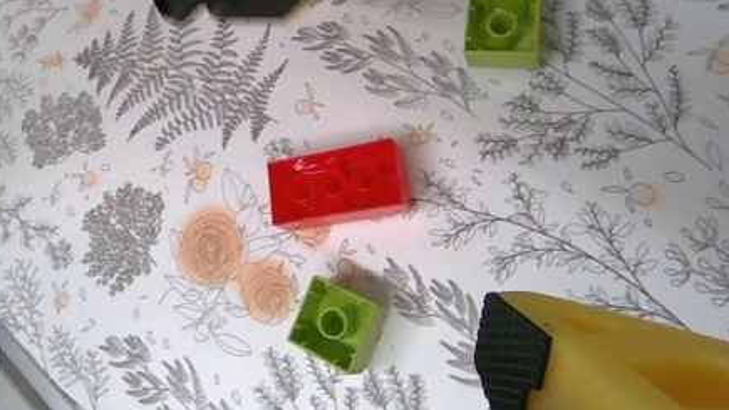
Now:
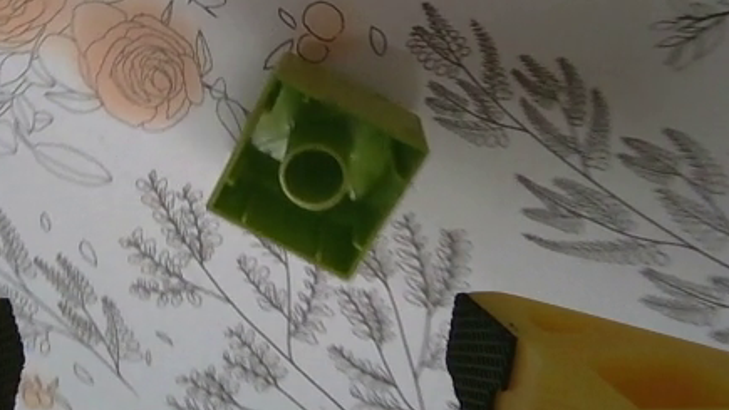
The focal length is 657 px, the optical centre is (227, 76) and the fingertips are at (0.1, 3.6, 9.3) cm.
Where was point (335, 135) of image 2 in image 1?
[341, 305]
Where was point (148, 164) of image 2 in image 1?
[268, 343]
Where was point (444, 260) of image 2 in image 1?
[413, 393]
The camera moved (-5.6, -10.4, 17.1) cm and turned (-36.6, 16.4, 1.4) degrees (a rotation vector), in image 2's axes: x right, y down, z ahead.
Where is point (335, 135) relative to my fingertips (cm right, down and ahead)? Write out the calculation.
In image 1: (341, 305)
Lens distortion: small
Corrected for the turn = (341, 305) rotated by (36.6, -16.4, -1.4) degrees = (145, -133)
Shift in y = -133 - 135 = -268 px
Pixels from centre = -133 - 76 = -209 px
Depth = (focal length · move down - pixels from centre · move ahead) / shift = (657 · (-10.4) - (-209) · 17.1) / (-268) = (-6832.8 - (-3573.9)) / (-268) = -3258.9 / (-268) = 12.2 cm
Right of the camera = (x - centre x) · depth / focal length = (335 - 227) · 12.2 / 657 = 2.0 cm
Down from the camera = (y - centre y) · depth / focal length = (135 - 76) · 12.2 / 657 = 1.1 cm
Offset = (right, down, depth) - fingertips = (2.0, 1.1, 12.2) - (0.1, 3.6, 9.3) = (1.9, -2.5, 2.9) cm
Between the fingers? no
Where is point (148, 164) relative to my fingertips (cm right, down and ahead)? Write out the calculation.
In image 1: (268, 343)
Lens distortion: small
Corrected for the turn = (268, 343) rotated by (36.6, -16.4, -1.4) degrees = (74, -94)
Shift in y = -94 - 164 = -258 px
Pixels from centre = -94 - 76 = -170 px
Depth = (focal length · move down - pixels from centre · move ahead) / shift = (657 · (-10.4) - (-170) · 17.1) / (-258) = (-6832.8 - (-2907)) / (-258) = -3925.8 / (-258) = 15.2 cm
Right of the camera = (x - centre x) · depth / focal length = (148 - 227) · 15.2 / 657 = -1.8 cm
Down from the camera = (y - centre y) · depth / focal length = (164 - 76) · 15.2 / 657 = 2.0 cm
Offset = (right, down, depth) - fingertips = (-1.8, 2.0, 15.2) - (0.1, 3.6, 9.3) = (-1.9, -1.6, 5.9) cm
Between the fingers? no
